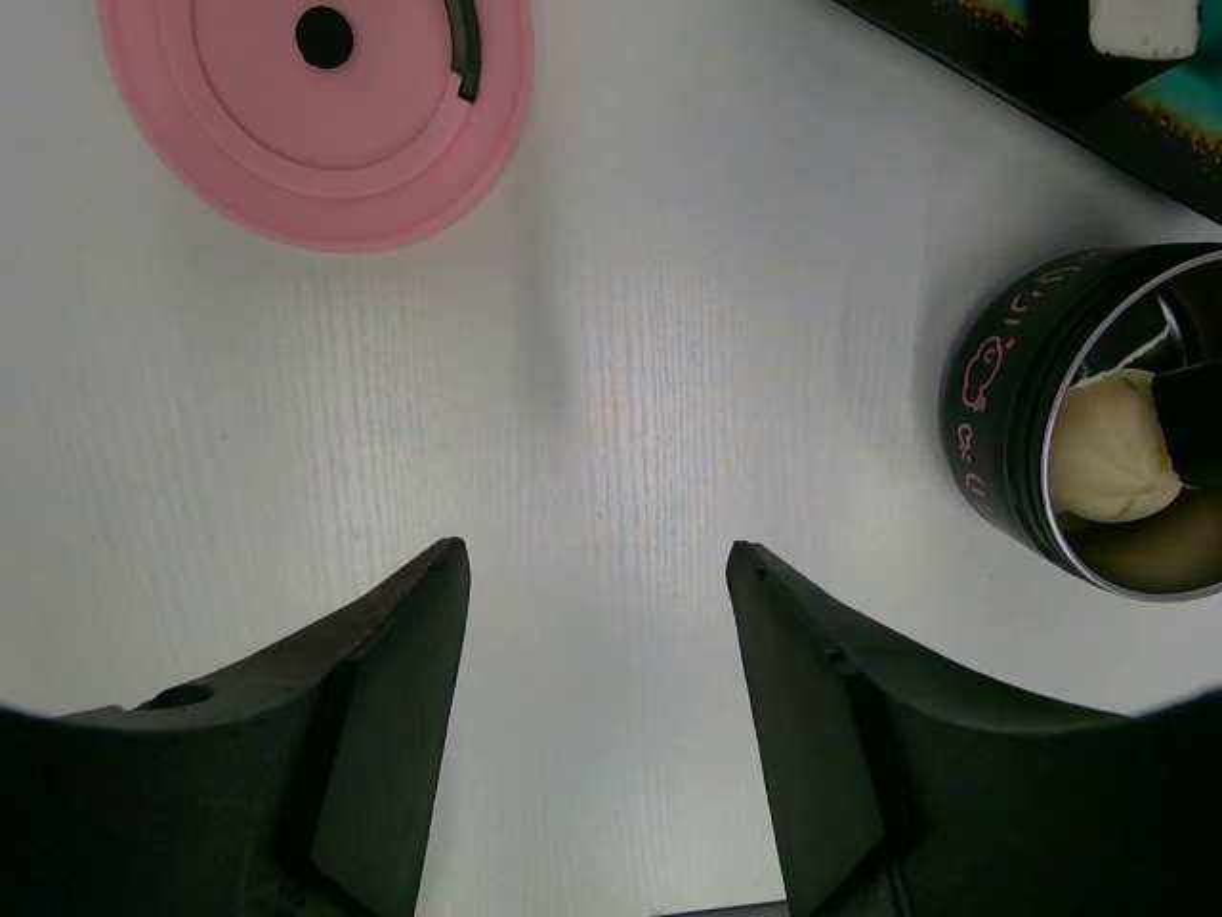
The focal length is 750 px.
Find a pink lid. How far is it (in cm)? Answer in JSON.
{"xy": [346, 125], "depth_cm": 22.4}
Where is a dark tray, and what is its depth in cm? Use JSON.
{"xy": [1159, 128], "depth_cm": 25.5}
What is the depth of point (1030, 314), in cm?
25.0
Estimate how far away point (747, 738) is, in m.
0.322
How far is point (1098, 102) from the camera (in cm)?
24.7
